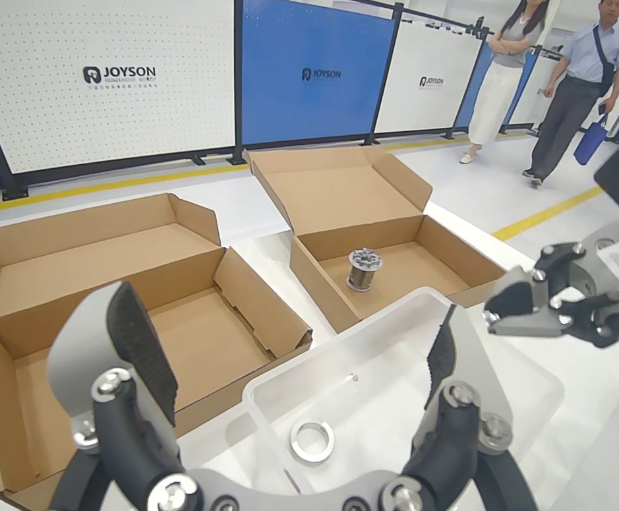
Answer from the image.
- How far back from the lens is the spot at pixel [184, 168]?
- 2221 millimeters
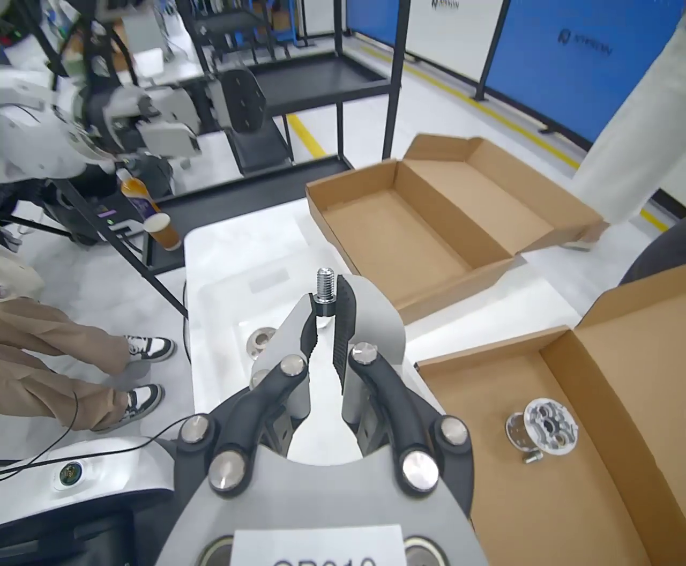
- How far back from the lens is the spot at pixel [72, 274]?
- 1231 millimeters
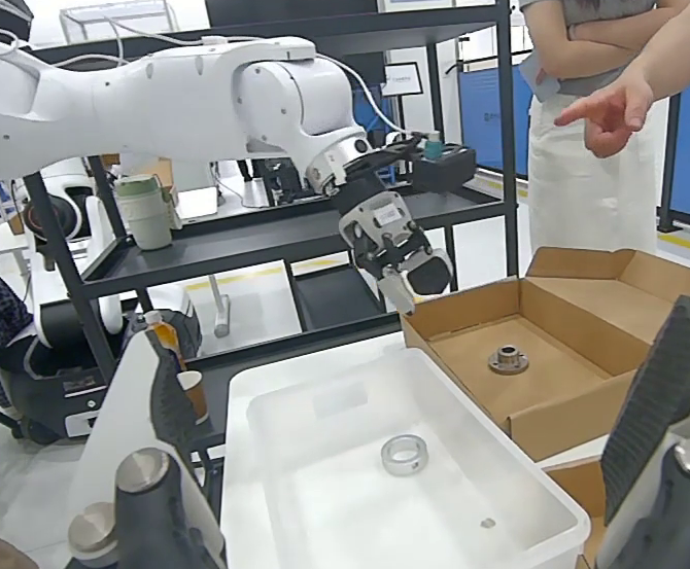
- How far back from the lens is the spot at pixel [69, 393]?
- 1528 millimeters
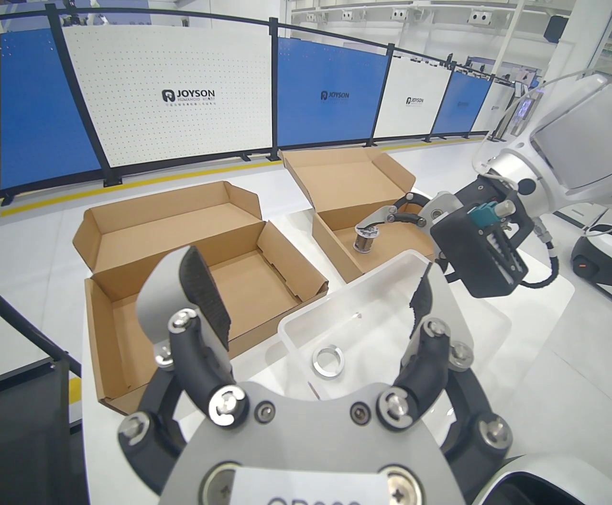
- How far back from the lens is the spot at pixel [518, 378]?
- 355 millimeters
